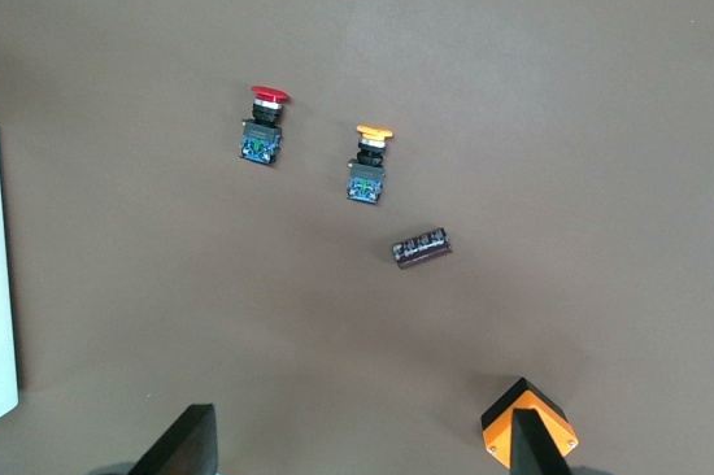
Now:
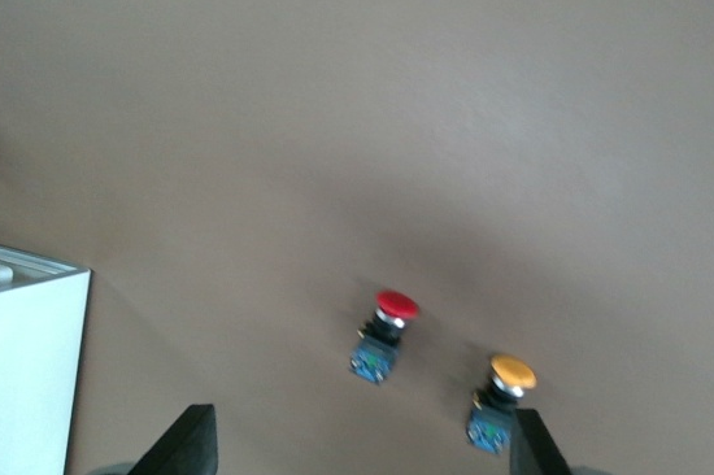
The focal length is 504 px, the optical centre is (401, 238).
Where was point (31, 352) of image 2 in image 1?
out of view
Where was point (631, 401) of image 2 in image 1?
[474, 143]
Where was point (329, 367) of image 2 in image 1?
[226, 168]
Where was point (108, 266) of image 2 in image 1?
[11, 117]
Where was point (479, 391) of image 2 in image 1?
[353, 159]
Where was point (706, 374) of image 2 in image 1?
[527, 107]
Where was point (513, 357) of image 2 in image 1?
[375, 125]
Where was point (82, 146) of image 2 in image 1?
out of view
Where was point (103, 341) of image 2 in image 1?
[21, 190]
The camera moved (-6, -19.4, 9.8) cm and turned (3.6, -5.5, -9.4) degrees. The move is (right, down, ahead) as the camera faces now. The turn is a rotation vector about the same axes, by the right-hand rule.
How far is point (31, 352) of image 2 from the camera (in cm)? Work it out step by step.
In image 1: out of view, so can't triangulate
Estimated depth: about 46.2 cm
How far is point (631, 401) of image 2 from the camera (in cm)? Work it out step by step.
In image 1: (474, 143)
Lens distortion: small
With the camera's turn undone = (474, 143) rotated by (-3.6, 5.5, 9.4) degrees = (535, 191)
Disparity in y = 191 - 401 = -210 px
Pixels from centre = 191 - 238 = -47 px
Depth = (focal length * move down - pixels from centre * move ahead) / disparity = (504 * (-19.4) - (-47) * 9.8) / (-210) = (-9777.6 - (-460.6)) / (-210) = -9317 / (-210) = 44.4 cm
